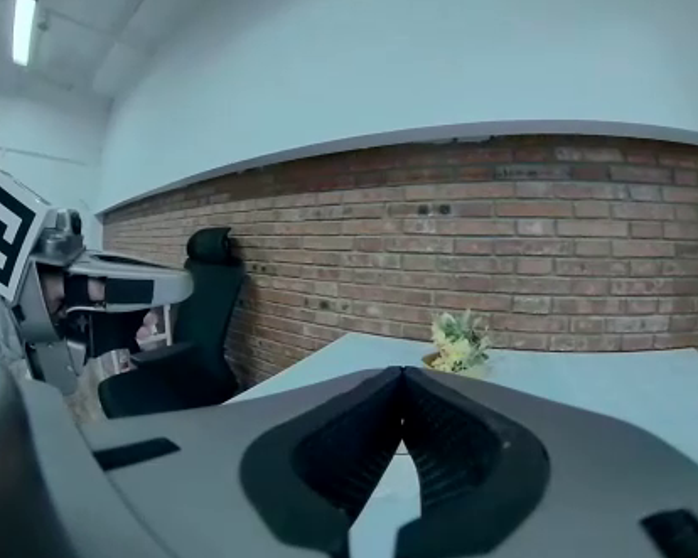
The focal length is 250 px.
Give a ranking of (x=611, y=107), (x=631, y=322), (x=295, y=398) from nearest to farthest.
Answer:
(x=295, y=398), (x=611, y=107), (x=631, y=322)

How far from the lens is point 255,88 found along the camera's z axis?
94.9 cm

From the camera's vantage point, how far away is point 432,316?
793mm

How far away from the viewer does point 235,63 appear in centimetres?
102.9

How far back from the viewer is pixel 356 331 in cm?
94.4

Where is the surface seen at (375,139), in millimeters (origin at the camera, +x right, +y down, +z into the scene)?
(68, -438, 725)

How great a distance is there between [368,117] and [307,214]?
0.454m

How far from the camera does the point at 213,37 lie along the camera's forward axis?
1164mm

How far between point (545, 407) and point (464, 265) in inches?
28.47

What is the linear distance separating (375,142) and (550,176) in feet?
1.865

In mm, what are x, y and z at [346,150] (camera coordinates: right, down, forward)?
(-23, -449, 838)

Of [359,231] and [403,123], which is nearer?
[403,123]

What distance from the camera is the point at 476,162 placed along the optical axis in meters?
0.663

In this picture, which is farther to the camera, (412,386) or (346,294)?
(346,294)

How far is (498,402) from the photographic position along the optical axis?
7.5 cm

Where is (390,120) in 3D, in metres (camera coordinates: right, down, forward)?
(0.106, -0.467, 0.657)

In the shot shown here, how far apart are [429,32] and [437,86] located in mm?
225

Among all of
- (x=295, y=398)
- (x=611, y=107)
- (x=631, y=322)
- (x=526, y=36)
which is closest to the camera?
(x=295, y=398)

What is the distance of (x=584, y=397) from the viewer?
1.285ft

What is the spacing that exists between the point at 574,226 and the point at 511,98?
41.4 centimetres

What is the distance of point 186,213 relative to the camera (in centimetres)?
151.6

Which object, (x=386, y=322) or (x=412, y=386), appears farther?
(x=386, y=322)

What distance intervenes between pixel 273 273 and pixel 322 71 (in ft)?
2.741
